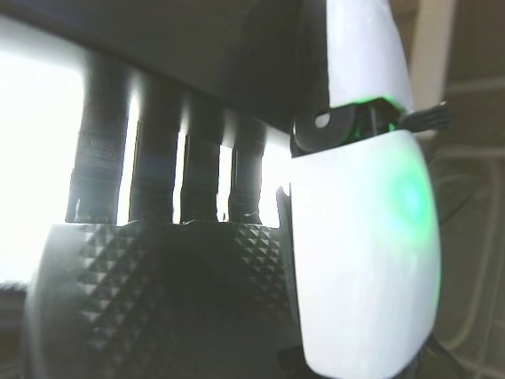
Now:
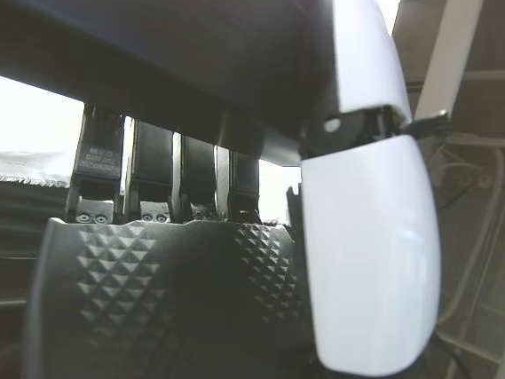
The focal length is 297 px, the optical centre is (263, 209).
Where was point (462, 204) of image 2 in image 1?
[462, 218]
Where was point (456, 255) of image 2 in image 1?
[463, 272]
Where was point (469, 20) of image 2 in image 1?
[443, 33]
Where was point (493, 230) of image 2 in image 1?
[498, 243]
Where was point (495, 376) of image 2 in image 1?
out of view
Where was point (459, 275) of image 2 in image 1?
[468, 294]
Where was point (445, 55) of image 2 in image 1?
[423, 69]
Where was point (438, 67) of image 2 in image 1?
[418, 81]
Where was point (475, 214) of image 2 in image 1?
[476, 227]
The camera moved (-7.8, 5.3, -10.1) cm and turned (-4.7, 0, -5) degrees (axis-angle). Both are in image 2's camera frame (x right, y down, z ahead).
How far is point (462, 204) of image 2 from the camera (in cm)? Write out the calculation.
In image 1: (462, 218)
Lens distortion: small
Without the rotation = (462, 218) rotated by (4.7, 0, 5) degrees = (461, 211)
Parallax in y = 211 - 204 = 7 px, too small to triangulate
Estimated depth ~ 204.0 cm
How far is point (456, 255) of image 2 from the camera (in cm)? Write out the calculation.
In image 1: (463, 272)
Lens distortion: small
Without the rotation = (463, 272) rotated by (4.7, 0, 5) degrees = (455, 264)
Parallax in y = 264 - 255 = 9 px, too small to triangulate
Estimated depth ~ 208.8 cm
